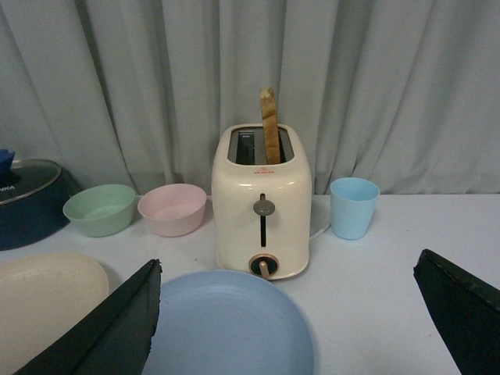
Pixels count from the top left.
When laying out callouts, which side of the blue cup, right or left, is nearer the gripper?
Left.
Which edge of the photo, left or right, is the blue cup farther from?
Left.
